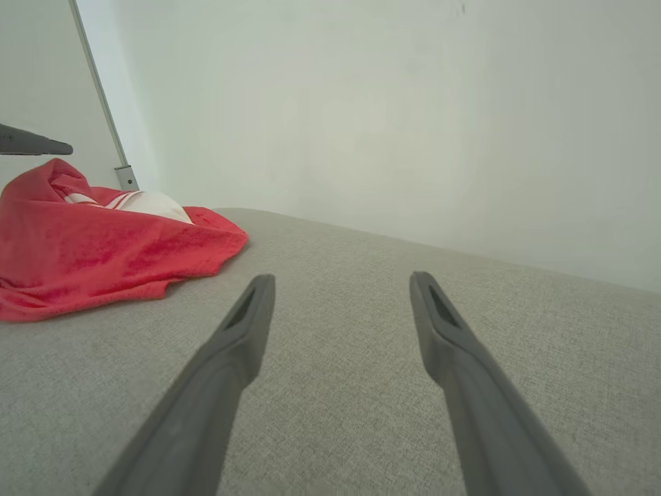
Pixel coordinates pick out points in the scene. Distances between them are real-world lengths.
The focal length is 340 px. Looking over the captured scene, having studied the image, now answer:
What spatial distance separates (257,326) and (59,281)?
31.8 centimetres

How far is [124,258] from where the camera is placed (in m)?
0.310

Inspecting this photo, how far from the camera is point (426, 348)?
87mm

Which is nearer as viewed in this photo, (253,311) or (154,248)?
(253,311)

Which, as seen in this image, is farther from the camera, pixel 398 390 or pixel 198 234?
pixel 198 234

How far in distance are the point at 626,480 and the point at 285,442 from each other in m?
0.144

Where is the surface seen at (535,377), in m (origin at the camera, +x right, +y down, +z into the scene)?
(0.109, 0.069, 0.168)

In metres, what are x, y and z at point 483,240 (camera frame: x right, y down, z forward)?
(0.223, -0.012, 0.479)

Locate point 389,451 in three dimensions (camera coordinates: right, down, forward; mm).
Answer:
(26, 90, 141)

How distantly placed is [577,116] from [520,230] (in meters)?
0.146

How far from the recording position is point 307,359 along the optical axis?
202mm

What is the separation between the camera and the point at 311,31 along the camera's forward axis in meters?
0.569

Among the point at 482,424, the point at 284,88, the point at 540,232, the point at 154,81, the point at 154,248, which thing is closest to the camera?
the point at 482,424

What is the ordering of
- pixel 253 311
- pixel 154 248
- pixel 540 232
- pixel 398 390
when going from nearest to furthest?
pixel 253 311 → pixel 398 390 → pixel 154 248 → pixel 540 232

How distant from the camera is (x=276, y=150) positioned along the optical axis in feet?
2.355

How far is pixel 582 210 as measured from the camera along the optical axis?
0.385 metres

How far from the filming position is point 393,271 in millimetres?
300

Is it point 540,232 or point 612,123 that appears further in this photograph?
point 540,232

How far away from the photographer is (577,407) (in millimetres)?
147

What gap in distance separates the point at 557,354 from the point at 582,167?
0.963 feet

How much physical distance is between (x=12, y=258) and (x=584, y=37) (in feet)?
2.004

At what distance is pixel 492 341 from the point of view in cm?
19.7

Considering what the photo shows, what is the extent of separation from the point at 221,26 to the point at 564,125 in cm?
65.3
